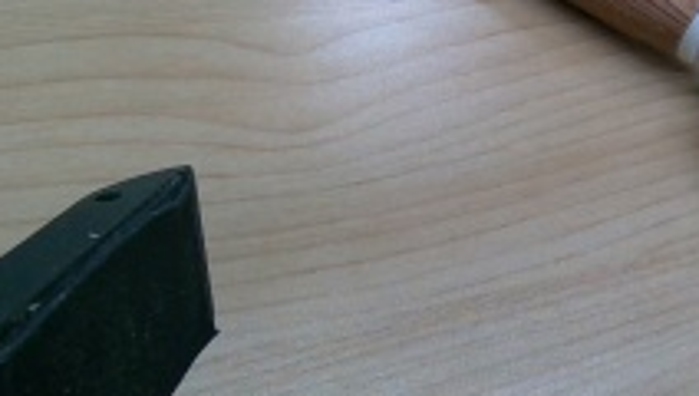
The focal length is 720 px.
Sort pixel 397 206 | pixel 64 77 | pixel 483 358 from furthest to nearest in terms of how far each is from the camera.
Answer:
1. pixel 64 77
2. pixel 397 206
3. pixel 483 358

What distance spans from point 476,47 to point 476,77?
11 mm

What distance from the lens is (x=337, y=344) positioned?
125 mm

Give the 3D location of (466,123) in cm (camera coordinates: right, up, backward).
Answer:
(2.6, 1.7, -15.9)

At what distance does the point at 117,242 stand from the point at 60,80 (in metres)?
0.10

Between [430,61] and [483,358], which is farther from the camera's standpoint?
[430,61]

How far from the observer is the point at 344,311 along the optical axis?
5.08 inches

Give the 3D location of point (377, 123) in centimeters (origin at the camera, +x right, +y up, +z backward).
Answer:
(0.7, 1.6, -15.8)

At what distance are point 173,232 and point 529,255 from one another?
0.08 meters

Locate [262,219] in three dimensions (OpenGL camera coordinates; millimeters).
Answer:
(-16, -4, -142)

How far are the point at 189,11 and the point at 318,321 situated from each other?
90 mm

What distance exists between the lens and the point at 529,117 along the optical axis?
0.16 meters

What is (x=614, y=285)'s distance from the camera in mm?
132

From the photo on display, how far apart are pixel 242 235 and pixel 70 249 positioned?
69 millimetres

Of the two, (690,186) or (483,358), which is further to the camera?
(690,186)

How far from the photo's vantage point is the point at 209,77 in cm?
16.5

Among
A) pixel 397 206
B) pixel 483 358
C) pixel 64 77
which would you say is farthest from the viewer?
pixel 64 77

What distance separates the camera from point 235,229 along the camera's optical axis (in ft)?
0.46

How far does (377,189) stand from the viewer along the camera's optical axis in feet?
0.48

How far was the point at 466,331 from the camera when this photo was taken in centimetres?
12.6

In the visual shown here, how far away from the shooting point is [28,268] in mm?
67

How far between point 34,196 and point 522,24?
11.7 centimetres

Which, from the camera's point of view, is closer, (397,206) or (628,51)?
(397,206)
